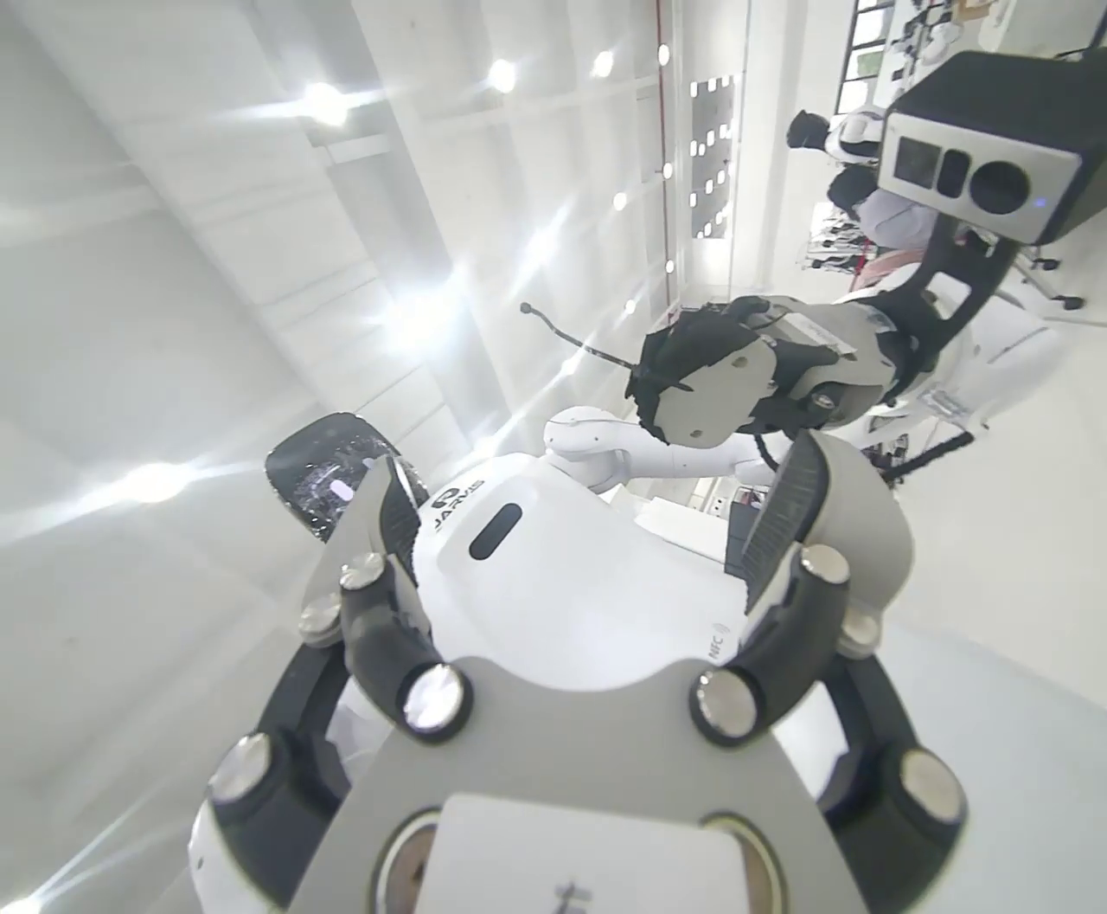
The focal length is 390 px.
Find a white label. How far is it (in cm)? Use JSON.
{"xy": [502, 855], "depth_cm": 4.5}
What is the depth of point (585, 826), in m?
0.048
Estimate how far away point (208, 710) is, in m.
3.168
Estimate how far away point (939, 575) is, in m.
2.322
